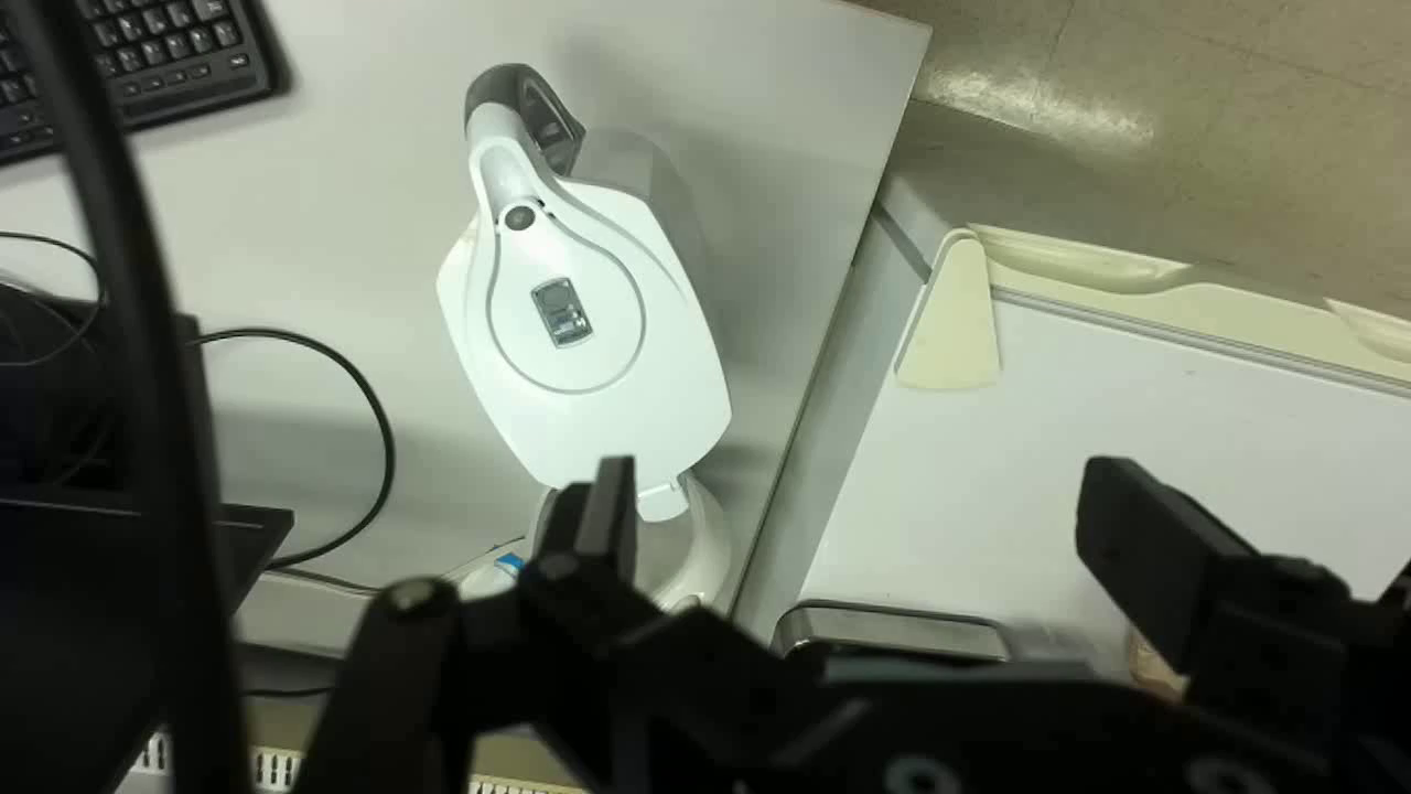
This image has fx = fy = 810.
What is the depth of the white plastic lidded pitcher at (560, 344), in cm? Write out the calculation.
Physical size ≈ 14.5 cm
Edges: (461, 359), (710, 323)
Size in the image = √((710 - 461)² + (359 - 323)²) = 252 px
Depth = focal length × physical size / size in the image = 810 × 14.5 / 252 = 46.6 cm
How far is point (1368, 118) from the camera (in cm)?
146.3
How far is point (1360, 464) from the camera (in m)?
0.688
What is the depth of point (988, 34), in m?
1.395
